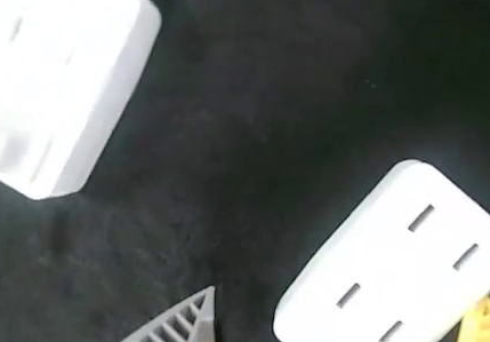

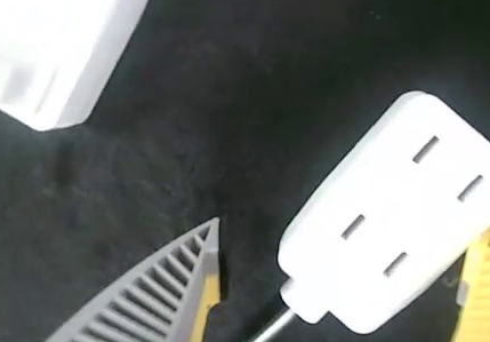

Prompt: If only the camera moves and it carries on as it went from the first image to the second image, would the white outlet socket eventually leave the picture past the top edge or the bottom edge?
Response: The top edge

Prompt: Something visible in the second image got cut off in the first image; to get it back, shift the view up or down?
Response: Down

